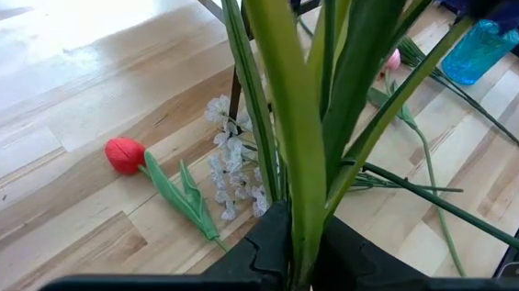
The camera sees the red tulip at a depth of 30 centimeters.
To fit around the red tulip, the fingers should spread 4 centimeters.
